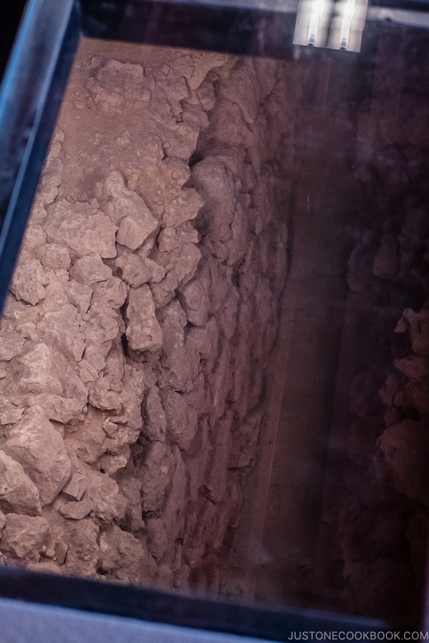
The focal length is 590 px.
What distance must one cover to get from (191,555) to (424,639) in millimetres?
1302

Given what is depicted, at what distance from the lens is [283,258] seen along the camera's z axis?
3.18 meters

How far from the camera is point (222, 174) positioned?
270cm

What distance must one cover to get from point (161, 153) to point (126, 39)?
602mm

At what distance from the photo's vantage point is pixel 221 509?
2557mm

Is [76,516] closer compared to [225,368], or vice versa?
[76,516]

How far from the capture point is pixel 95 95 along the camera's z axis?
227 centimetres

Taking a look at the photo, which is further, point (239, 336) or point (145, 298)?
point (239, 336)

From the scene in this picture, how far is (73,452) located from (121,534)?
12.2 inches

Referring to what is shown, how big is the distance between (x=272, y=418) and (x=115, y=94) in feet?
5.28

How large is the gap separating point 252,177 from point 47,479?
1.92m

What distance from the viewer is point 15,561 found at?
5.11ft

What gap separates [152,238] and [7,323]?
690 millimetres

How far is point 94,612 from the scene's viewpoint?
1060 millimetres

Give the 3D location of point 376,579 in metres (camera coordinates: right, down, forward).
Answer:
(0.54, 0.87, 1.99)

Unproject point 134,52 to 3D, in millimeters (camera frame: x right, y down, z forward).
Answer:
(-304, -1026, 2260)

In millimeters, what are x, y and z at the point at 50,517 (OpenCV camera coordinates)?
(-496, 593, 1793)

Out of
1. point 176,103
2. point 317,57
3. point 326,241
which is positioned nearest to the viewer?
point 317,57

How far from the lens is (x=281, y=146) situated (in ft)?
10.3

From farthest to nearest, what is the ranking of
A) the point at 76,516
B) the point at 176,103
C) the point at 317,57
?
the point at 176,103
the point at 317,57
the point at 76,516

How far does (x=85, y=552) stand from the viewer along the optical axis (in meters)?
1.79

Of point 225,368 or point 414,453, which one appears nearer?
point 414,453

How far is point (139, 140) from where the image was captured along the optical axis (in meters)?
2.40
